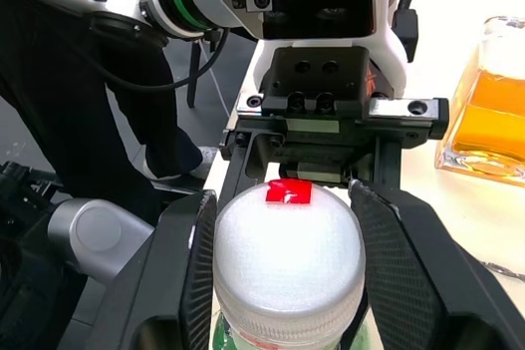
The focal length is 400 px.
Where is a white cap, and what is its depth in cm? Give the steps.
Pixel: (288, 257)
Edge pixels: (214, 267), (364, 267)
Apparent size = 364 - 214 = 150 px
Physical size ≈ 3.4 cm
Distance = focal length × physical size / apparent size = 400 × 3.4 / 150 = 9.1 cm
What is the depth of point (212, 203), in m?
0.102
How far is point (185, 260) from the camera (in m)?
0.069
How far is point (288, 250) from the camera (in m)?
0.091
